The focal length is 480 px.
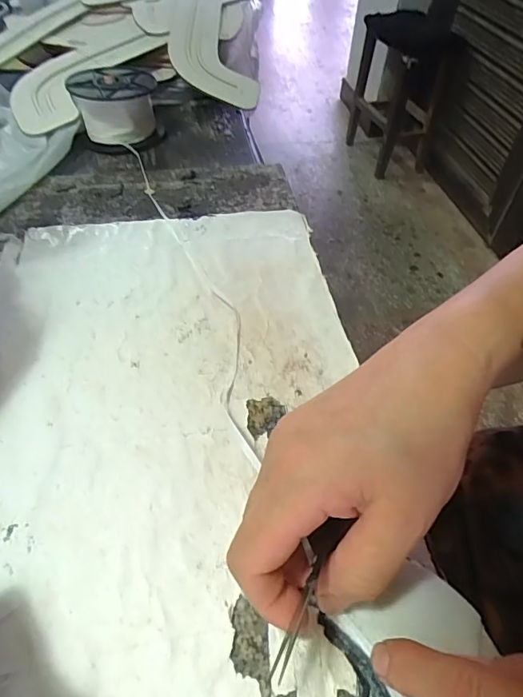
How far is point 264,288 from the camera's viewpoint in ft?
1.219

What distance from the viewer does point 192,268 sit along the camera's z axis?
381mm

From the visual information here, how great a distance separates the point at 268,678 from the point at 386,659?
0.052m

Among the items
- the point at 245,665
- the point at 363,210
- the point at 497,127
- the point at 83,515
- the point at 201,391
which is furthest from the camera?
the point at 363,210

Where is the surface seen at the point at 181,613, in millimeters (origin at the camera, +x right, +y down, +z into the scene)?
(-37, 122, 219)

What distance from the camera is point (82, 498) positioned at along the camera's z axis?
0.829ft

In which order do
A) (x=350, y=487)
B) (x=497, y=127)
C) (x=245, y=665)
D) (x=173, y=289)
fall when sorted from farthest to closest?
(x=497, y=127)
(x=173, y=289)
(x=245, y=665)
(x=350, y=487)

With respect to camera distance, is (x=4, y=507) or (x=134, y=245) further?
(x=134, y=245)

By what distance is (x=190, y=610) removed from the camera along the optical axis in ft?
0.721

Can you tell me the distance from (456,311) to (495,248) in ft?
5.390

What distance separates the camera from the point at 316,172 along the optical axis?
2.078 metres

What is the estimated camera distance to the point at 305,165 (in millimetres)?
2079

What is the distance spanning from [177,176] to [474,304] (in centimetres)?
35.3

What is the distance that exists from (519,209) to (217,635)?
1635 mm

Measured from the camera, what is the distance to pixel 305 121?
2439 millimetres

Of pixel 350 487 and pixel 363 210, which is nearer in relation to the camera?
pixel 350 487

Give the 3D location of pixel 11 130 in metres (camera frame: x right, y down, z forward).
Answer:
(-0.266, -0.232, 0.507)

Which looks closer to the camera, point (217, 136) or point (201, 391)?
point (201, 391)

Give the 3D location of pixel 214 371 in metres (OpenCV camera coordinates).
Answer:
(-0.031, 0.015, 0.314)

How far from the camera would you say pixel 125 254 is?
1.282 feet

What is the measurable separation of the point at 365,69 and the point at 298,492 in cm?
212.1

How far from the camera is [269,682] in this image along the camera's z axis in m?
0.203

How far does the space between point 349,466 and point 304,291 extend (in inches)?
8.21
